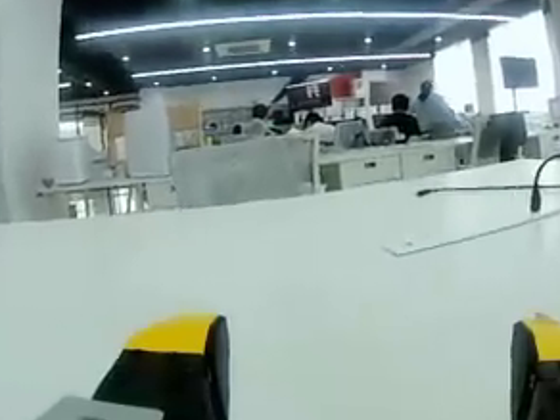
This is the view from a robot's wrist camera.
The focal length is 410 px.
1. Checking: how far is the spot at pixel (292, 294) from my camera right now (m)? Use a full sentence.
Seen from the camera, the spot at pixel (292, 294) lies at a depth of 0.434 m.
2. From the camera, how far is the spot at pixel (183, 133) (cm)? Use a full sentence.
Seen from the camera, the spot at pixel (183, 133) lies at a depth of 324.2 cm.
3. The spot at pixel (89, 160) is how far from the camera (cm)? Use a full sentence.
The spot at pixel (89, 160) sits 248.8 cm from the camera.
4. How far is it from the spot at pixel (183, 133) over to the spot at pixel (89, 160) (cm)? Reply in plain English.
Straight-line distance, the spot at pixel (183, 133) to the spot at pixel (89, 160): 95.2 cm.
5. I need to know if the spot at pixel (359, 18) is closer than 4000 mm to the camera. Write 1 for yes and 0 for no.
0
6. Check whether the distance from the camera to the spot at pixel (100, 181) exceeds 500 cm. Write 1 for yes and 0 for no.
0
